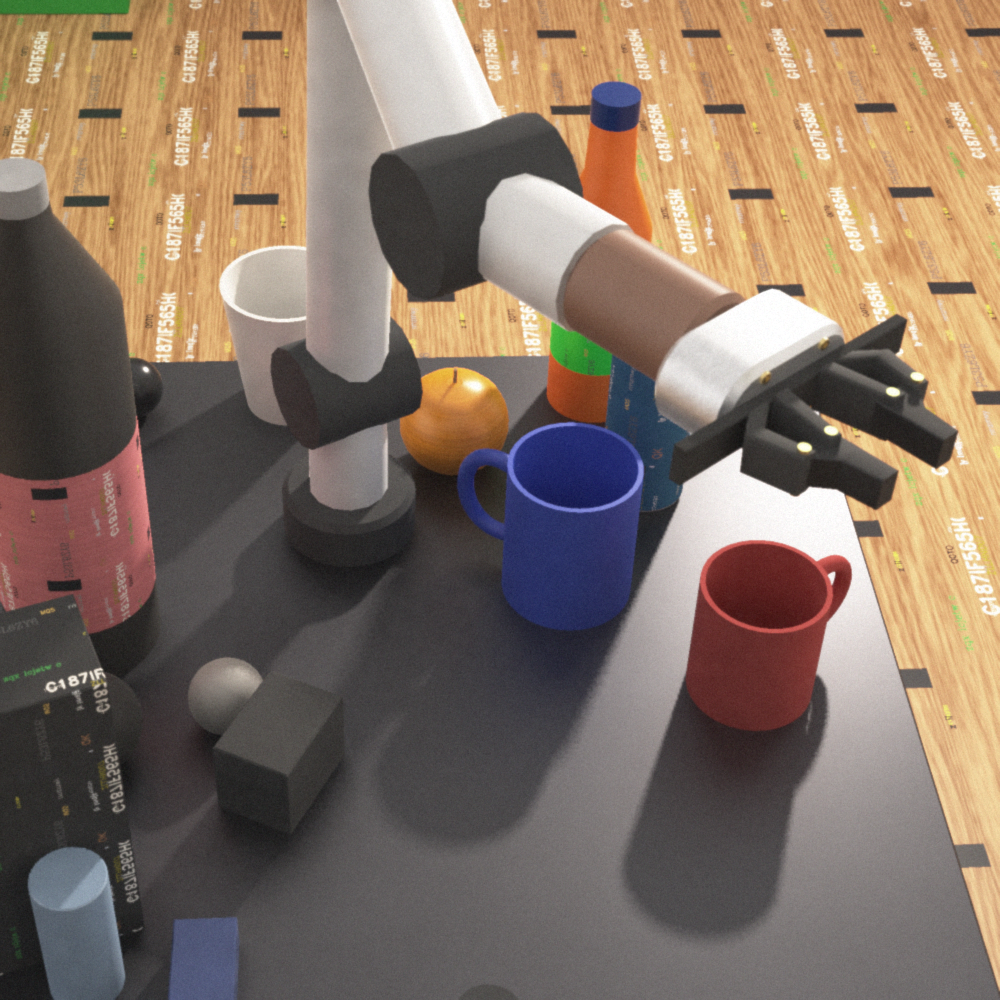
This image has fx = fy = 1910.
**Question:** How far from the camera would you say the mug at 755,659 is, in centimetres?
**Answer:** 103.8 centimeters

**Question:** Need to know if the ball at 221,692 is further from the camera than the cylinder at 77,925. Yes or no?
**Answer:** yes

**Question:** When you look at this photo, can you tell me which of the two, the surface at 919,157 or the surface at 654,710, is positioned farther away from the camera that took it?
**Answer:** the surface at 919,157

**Question:** Which is farther out, the surface at 364,229 or the surface at 988,258?
**Answer:** the surface at 988,258

**Question:** Work out how far the bottle at 69,432 is from the camera's viewpoint. In centimetres, please.
**Answer:** 96.4 centimeters

**Question:** Distance between the cylinder at 77,925 and the surface at 536,566 please
In centimetres, please.
**Answer:** 34.8 centimeters

